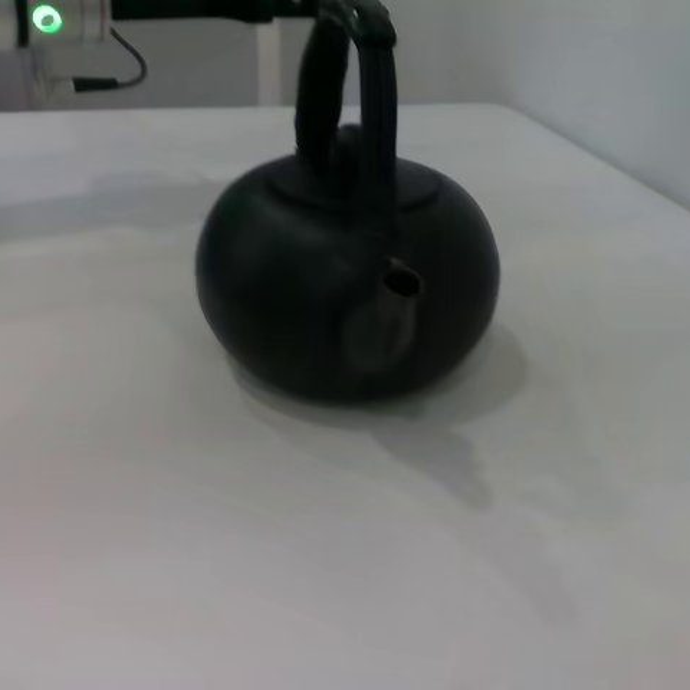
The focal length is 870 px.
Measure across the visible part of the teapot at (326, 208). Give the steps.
True size ≈ 10.3 cm
Endpoints: (196, 271), (419, 165)
Size in the image = √((419 − 196)² + (271 − 165)²) = 247 px
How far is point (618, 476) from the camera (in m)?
0.34
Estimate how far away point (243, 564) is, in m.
0.29
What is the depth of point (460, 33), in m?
0.87
